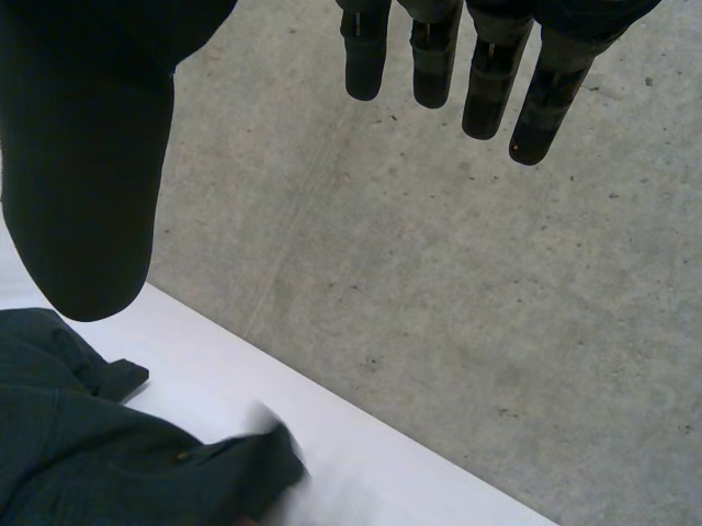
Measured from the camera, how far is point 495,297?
626mm

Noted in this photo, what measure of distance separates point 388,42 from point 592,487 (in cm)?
71.0

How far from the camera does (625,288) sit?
58.2 cm

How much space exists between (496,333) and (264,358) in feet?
1.18

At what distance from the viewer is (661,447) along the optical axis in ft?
1.90

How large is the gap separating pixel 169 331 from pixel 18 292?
19.7cm

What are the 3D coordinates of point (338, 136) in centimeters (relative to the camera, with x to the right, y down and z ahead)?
(-1.4, -19.2, 67.3)

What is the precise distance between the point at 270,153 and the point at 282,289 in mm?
223

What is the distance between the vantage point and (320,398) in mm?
658

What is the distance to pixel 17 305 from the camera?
54.0cm

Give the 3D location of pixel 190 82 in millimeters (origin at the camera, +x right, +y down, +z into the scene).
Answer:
(-268, -303, 735)

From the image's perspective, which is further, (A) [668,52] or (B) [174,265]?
(B) [174,265]

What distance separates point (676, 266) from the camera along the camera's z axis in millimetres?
565

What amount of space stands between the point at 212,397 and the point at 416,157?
436 mm

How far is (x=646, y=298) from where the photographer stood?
576 millimetres

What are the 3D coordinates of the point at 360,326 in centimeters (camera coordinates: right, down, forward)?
(2.1, 10.4, 67.9)

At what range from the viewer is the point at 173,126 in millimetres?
749

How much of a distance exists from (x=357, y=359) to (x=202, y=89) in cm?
52.1

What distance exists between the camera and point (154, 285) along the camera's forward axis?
2.528ft
